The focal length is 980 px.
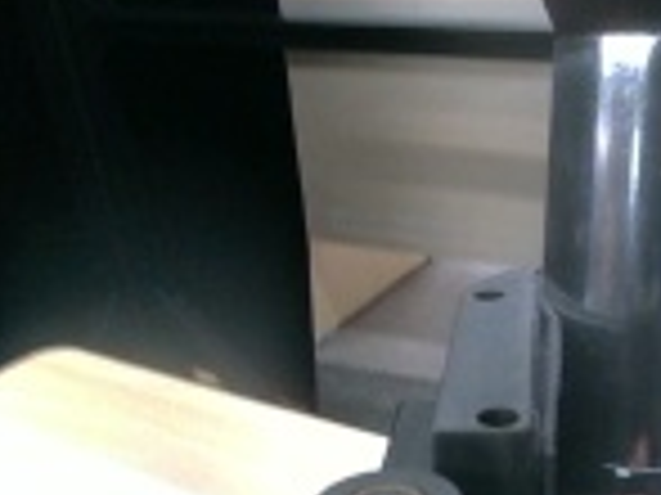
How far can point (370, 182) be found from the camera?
1.805m

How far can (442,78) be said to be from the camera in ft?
5.316

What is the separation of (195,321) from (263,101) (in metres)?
0.438

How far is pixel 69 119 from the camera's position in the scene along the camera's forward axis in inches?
61.47

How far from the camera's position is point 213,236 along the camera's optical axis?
1.551 m

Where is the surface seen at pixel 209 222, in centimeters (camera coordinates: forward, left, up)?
(154.4, 17.0, 3.6)

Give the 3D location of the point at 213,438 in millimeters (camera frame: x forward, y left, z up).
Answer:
(580, 63, -109)

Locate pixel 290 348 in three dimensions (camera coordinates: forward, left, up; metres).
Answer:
(1.563, 0.055, -0.158)

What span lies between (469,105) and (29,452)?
116.3 cm

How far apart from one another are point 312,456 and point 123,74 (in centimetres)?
109.0

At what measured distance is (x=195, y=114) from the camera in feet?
4.824

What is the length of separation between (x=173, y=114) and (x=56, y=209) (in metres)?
0.298

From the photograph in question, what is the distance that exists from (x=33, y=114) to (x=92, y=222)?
185 millimetres

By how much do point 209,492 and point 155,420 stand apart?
0.305ft

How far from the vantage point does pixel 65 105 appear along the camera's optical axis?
61.10 inches

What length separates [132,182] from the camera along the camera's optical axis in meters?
1.611

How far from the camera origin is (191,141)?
1.497 metres

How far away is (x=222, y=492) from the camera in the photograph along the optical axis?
0.527 m
